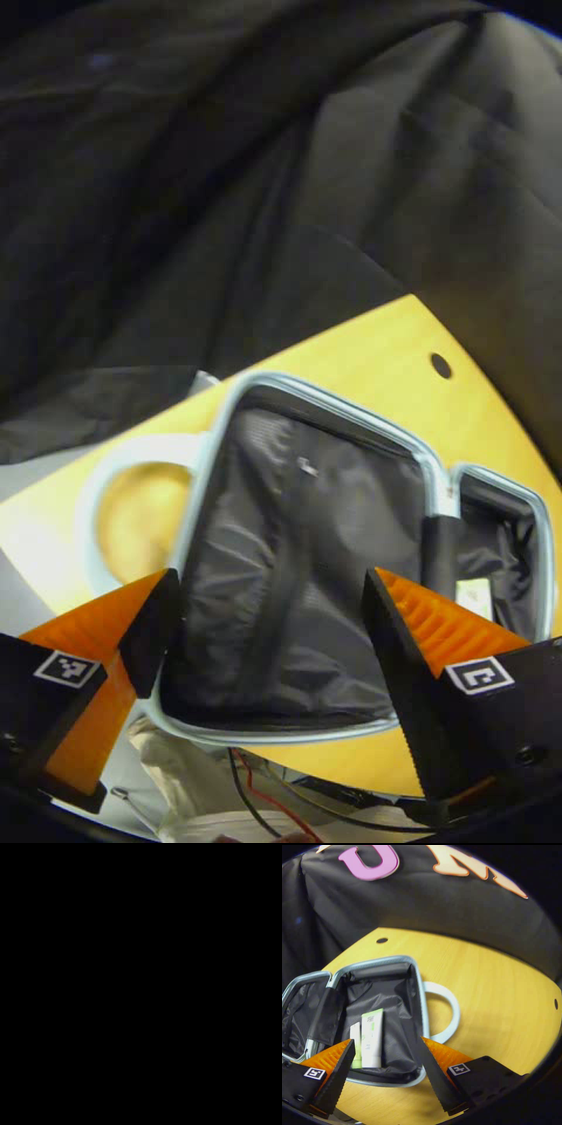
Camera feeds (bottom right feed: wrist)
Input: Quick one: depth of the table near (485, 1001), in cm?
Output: About 30.9 cm
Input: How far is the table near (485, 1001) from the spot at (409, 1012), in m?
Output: About 0.212 m
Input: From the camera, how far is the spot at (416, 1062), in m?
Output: About 0.191 m
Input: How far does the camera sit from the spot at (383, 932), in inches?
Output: About 23.9 in
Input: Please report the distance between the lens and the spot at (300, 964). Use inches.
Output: About 24.2 in
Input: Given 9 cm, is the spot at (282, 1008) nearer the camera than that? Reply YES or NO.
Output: NO
